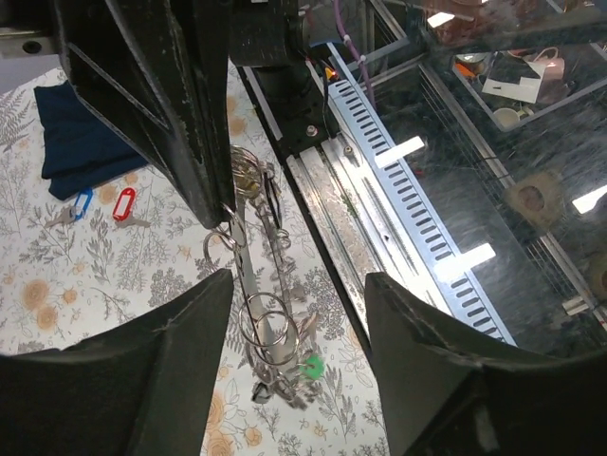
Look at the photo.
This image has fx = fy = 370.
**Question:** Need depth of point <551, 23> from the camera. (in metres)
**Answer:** 0.458m

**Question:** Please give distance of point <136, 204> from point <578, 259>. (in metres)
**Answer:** 0.525m

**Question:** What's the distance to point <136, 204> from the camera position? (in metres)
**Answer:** 0.495m

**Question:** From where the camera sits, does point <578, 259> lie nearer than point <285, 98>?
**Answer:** Yes

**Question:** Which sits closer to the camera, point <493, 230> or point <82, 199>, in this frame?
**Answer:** Point <493, 230>

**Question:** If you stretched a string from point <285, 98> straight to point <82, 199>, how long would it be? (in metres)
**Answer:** 0.317m

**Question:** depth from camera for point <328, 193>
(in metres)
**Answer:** 0.447m

